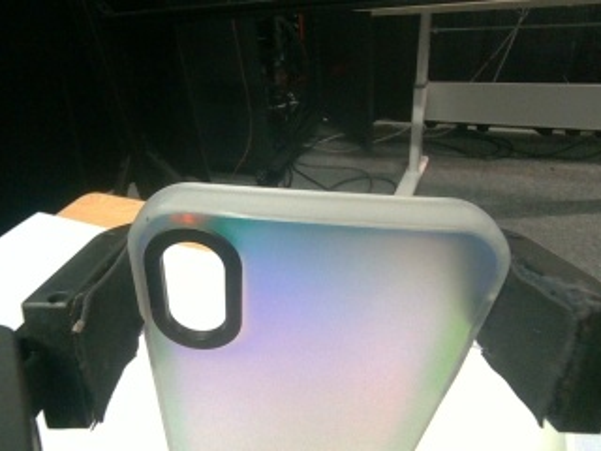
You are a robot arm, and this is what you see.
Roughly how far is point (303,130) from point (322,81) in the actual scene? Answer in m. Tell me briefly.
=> About 0.26 m, straight-line.
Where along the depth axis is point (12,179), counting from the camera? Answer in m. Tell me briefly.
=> It's about 1.17 m away.
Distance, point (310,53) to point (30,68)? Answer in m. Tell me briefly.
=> The distance is about 1.25 m.
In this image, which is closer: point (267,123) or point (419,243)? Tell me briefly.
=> Point (419,243), I think.
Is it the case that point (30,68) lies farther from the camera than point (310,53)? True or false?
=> False.
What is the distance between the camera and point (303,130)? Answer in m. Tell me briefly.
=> The depth is 2.07 m.
